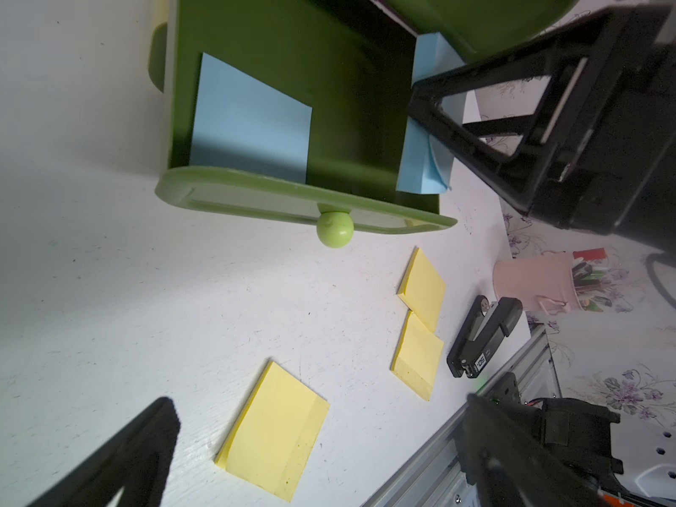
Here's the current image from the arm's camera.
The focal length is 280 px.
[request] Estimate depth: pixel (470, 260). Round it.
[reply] About 0.50 metres.
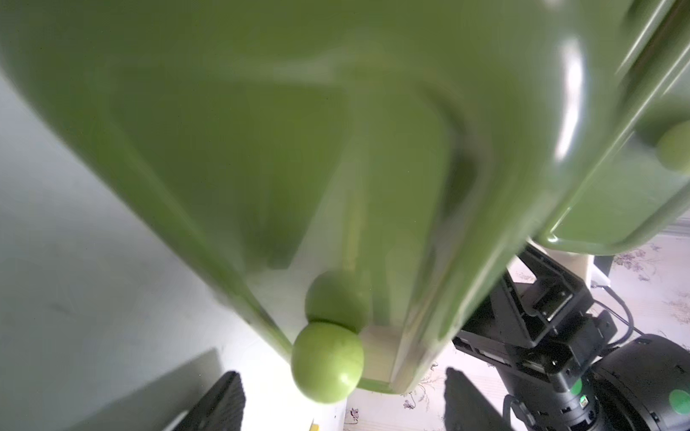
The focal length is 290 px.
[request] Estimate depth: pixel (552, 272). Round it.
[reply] About 0.19 metres.
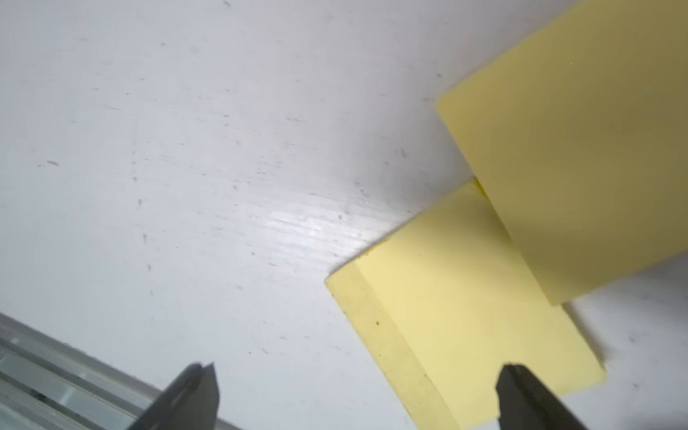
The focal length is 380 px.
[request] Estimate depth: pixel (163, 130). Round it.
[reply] About 0.19 metres.
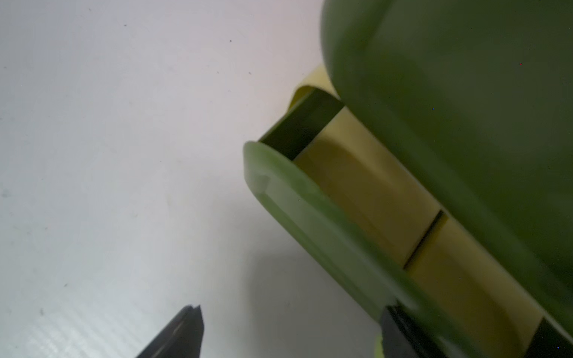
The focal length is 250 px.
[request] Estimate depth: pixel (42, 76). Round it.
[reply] About 0.14 metres.
